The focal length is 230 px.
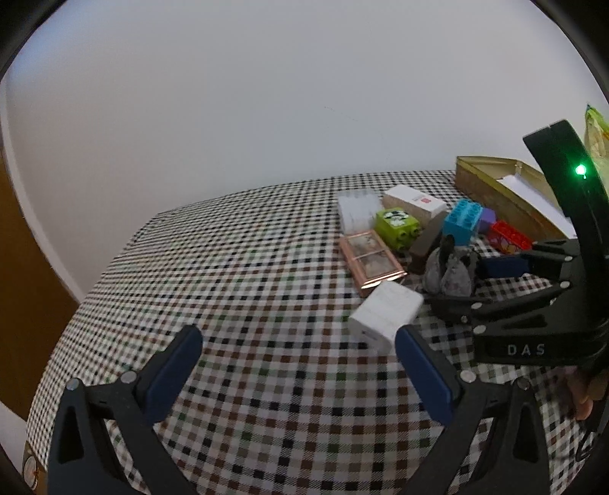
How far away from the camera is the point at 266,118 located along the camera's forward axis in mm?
368

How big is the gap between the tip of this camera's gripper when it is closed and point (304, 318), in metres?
0.053

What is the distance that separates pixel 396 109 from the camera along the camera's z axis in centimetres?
33.0

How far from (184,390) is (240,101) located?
436mm

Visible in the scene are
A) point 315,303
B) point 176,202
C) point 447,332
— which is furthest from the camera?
point 176,202

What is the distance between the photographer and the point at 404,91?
1.000ft

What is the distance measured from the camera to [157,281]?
0.261 m

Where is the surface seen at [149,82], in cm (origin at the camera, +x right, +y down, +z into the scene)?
(-30.8, -36.1, 30.5)

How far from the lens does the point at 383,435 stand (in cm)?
9.9

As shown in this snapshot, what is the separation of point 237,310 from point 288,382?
0.277ft

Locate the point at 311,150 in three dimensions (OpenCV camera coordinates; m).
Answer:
(0.026, -0.196, 0.401)

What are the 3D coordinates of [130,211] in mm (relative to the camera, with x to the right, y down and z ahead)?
(-456, -123, 509)

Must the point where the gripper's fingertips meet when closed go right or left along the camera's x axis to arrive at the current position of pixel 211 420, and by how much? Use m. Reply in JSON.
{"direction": "left", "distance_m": 0.059}

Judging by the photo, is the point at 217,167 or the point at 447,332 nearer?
the point at 447,332

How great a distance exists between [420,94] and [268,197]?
34.2 cm

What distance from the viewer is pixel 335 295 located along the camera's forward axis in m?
0.194

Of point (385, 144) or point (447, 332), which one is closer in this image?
point (447, 332)

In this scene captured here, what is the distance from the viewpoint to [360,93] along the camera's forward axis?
322 mm

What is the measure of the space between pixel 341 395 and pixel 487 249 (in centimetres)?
21.1

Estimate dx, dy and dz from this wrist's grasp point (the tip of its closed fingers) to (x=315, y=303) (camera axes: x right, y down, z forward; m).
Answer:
(0.015, 0.004, 0.061)

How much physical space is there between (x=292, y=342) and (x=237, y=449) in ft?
0.293

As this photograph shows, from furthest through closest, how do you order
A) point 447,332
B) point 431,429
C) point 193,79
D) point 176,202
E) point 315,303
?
point 176,202, point 193,79, point 315,303, point 447,332, point 431,429

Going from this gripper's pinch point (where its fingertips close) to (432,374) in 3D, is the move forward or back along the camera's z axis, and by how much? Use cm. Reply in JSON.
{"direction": "back", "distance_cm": 6.5}

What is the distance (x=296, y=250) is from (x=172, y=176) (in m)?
0.379

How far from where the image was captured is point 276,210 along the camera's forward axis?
1.130 ft

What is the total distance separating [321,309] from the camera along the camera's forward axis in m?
0.186

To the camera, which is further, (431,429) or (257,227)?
(257,227)
